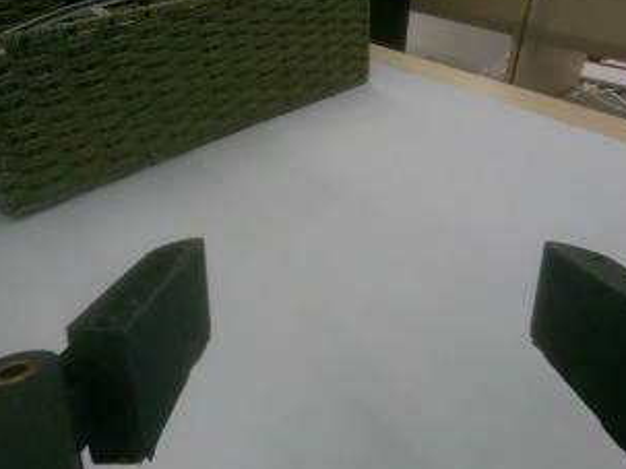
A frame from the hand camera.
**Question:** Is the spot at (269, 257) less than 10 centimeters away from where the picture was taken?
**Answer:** no

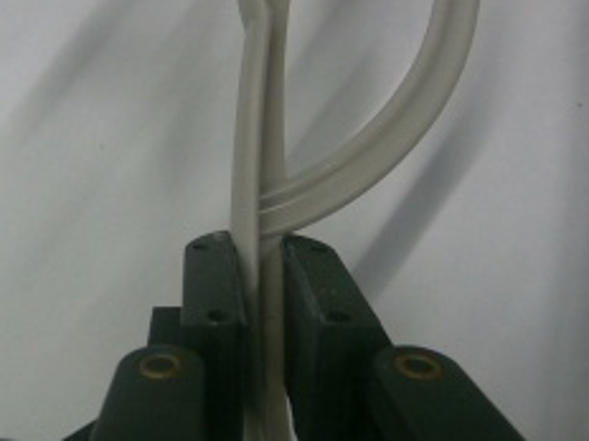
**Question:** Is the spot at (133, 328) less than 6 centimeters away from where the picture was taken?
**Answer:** no

